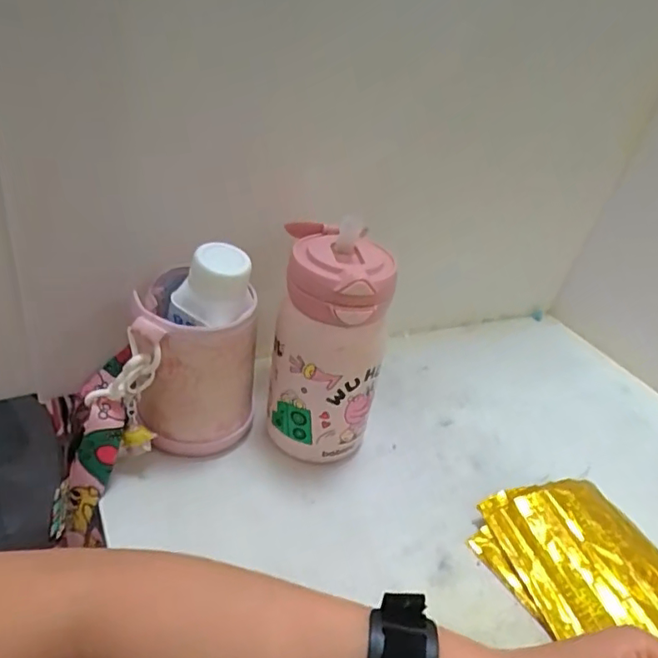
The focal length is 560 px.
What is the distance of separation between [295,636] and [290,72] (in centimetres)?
28.7

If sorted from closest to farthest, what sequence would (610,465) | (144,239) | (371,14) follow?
1. (371,14)
2. (144,239)
3. (610,465)

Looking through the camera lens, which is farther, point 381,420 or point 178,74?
point 381,420

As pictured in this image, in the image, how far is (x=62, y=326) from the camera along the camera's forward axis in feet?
1.56

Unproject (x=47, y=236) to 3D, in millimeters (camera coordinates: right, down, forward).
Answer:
(-210, -68, 414)

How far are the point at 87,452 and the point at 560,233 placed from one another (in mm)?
541

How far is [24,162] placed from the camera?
0.34 m

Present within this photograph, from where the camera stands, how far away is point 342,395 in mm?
409

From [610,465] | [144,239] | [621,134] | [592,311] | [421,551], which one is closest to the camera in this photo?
[421,551]

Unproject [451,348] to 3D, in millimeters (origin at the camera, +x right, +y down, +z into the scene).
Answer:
(137, 22, 619)

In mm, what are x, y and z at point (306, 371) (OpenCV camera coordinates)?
(-16, 30, 398)

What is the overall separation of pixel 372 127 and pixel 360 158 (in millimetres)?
33

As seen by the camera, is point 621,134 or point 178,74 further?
point 621,134

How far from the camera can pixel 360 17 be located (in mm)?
280

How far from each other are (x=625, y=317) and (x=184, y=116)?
0.56 metres

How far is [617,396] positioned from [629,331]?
0.10 metres

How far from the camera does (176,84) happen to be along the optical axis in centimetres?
22.6

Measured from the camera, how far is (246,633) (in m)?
0.28

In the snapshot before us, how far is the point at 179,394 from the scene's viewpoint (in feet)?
1.32

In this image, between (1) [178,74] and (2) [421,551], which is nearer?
(1) [178,74]

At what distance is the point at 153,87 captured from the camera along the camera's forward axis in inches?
9.02

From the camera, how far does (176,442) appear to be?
16.88 inches

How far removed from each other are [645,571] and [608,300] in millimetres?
353
